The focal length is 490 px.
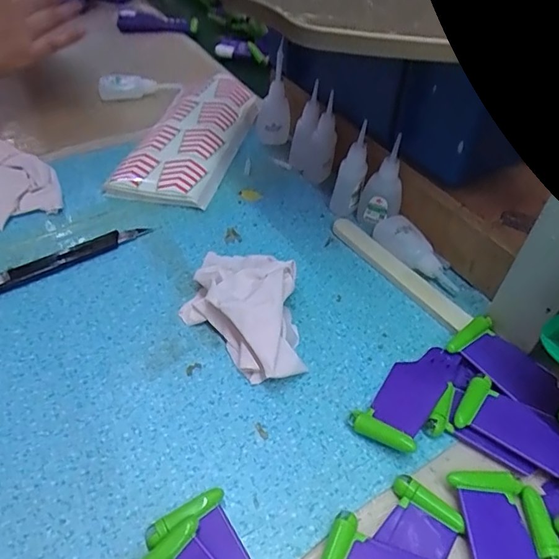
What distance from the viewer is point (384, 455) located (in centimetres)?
30.0

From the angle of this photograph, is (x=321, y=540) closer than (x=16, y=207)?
Yes

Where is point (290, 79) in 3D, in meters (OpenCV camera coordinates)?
(0.011, -0.196, 0.484)

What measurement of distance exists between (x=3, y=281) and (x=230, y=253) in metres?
0.176

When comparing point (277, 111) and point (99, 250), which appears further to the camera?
point (277, 111)

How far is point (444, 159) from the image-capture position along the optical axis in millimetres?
379

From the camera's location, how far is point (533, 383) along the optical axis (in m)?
0.326

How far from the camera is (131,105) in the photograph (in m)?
0.599

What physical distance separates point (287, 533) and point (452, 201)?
26.4 cm

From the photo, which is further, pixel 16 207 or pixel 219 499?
pixel 16 207

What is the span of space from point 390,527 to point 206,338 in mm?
170

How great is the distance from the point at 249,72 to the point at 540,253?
1.633 ft

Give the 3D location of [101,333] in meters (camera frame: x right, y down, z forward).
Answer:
(-0.127, 0.039, 0.352)

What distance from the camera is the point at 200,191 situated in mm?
450

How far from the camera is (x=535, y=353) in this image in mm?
337

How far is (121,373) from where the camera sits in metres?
0.331

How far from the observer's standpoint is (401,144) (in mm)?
398

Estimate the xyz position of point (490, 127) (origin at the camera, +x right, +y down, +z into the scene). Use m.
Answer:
(0.154, -0.111, 0.360)

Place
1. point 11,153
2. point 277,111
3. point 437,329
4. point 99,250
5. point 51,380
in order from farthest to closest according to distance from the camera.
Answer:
point 277,111, point 11,153, point 99,250, point 437,329, point 51,380

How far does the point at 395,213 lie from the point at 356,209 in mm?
36

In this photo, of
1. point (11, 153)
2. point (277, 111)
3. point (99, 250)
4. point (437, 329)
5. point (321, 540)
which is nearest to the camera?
point (321, 540)

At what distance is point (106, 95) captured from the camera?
0.572 metres

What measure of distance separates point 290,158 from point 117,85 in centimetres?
23.5
